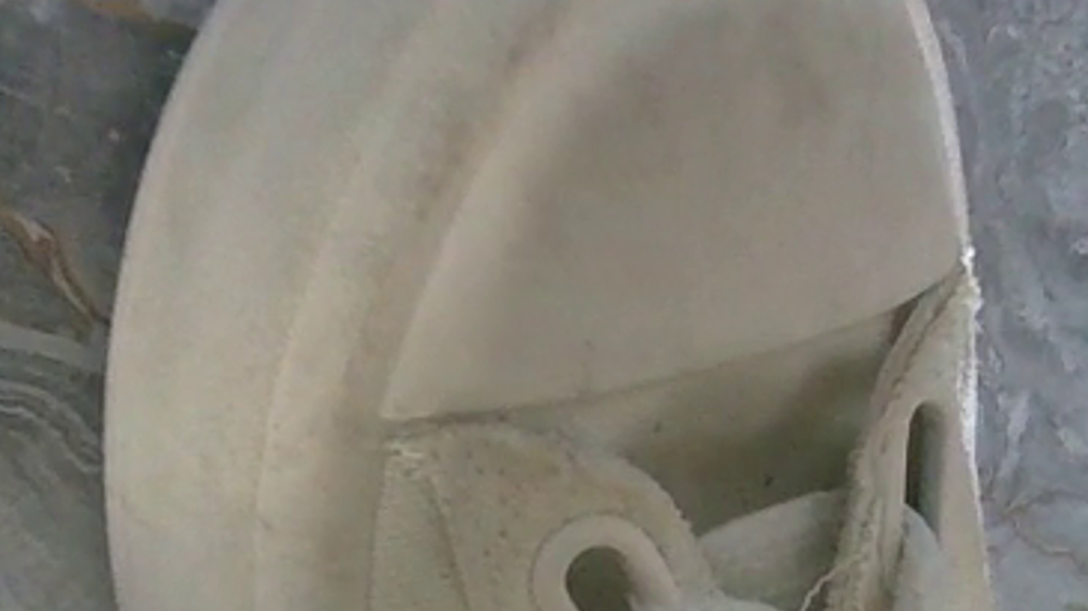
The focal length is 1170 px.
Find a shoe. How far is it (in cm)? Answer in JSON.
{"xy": [544, 481], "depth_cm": 10.4}
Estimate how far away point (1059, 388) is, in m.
0.220
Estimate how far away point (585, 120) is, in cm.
9.8
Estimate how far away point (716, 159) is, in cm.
10.3
